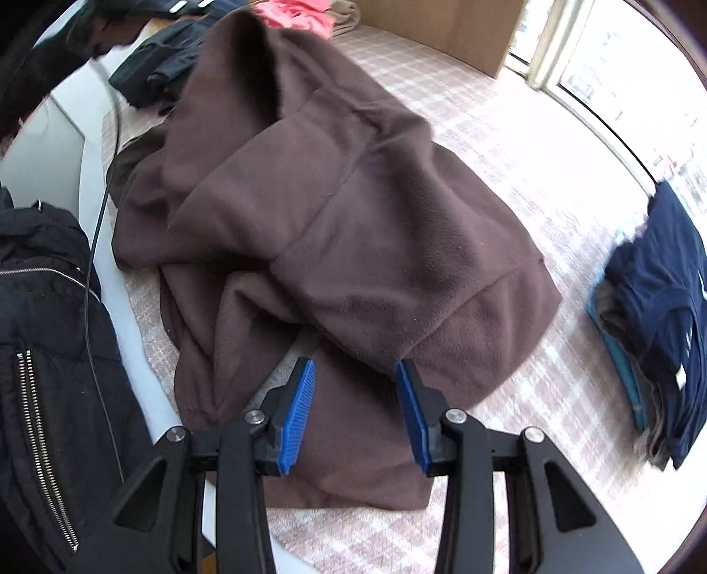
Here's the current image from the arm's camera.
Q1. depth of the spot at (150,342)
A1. ~17 cm

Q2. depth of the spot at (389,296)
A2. ~13 cm

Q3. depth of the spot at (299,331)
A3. ~16 cm

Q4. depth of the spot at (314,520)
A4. ~13 cm

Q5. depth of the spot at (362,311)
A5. ~13 cm

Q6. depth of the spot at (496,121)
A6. ~23 cm

